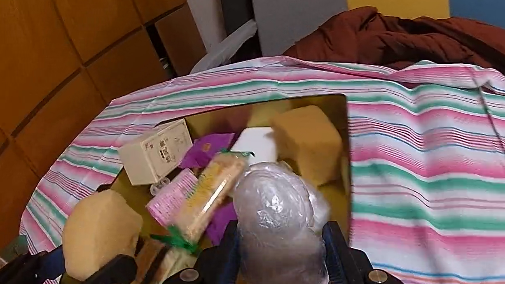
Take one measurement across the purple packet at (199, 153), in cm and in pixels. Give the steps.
Real size ≈ 7.0 cm
Edge pixels: (182, 168), (225, 133)
Size in the image = √((225 - 182)² + (168 - 133)²) = 55 px
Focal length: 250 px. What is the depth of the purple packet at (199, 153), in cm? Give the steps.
Distance from the camera = focal length × real size / size in the image = 250 × 7.0 / 55 = 31.8 cm
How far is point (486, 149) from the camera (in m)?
0.216
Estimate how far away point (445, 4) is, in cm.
61.2
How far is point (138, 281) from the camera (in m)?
0.181
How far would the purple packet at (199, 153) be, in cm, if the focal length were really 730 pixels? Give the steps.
Distance from the camera = focal length × real size / size in the image = 730 × 7.0 / 55 = 92.9 cm
